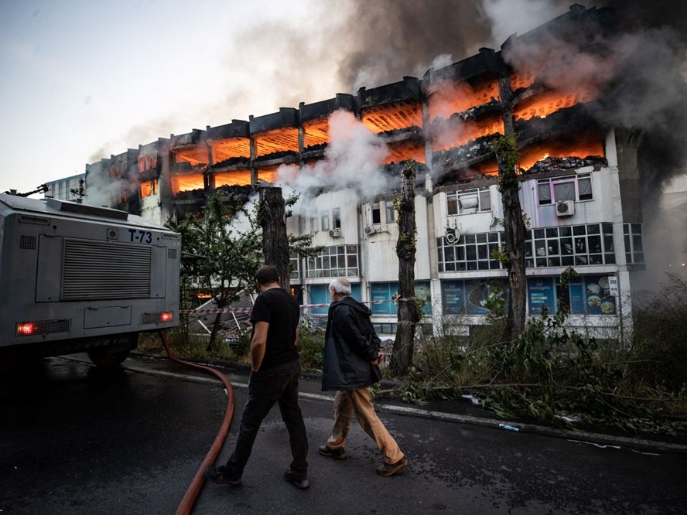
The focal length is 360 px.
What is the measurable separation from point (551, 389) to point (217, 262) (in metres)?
7.57

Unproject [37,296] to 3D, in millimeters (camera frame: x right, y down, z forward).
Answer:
(-3870, 493, 4560)

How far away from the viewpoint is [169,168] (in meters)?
36.3

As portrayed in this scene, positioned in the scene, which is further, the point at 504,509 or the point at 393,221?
the point at 393,221

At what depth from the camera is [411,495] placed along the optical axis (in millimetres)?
2751

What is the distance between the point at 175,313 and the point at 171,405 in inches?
70.2

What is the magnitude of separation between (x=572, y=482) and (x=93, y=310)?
19.3ft

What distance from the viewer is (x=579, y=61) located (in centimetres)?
2055

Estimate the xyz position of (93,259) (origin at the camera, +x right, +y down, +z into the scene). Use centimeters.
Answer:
(-357, 3, 514)

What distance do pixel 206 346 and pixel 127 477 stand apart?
6066 mm

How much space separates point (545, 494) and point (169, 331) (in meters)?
8.78

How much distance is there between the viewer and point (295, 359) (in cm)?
308

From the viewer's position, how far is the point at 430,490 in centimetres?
281

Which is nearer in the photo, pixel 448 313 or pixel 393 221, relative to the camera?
pixel 448 313

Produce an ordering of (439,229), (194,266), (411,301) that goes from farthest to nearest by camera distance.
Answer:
(439,229)
(194,266)
(411,301)

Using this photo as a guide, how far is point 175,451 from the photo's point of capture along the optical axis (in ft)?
11.5

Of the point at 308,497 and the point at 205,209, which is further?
the point at 205,209

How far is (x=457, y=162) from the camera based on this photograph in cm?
2563

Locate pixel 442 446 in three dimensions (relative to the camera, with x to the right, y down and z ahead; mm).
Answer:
(999, 1913, 3593)

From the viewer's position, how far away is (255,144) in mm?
33454

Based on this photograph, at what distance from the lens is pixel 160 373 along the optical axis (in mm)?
6754

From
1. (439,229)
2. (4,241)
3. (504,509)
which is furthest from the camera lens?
(439,229)

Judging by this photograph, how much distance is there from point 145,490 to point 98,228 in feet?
12.8
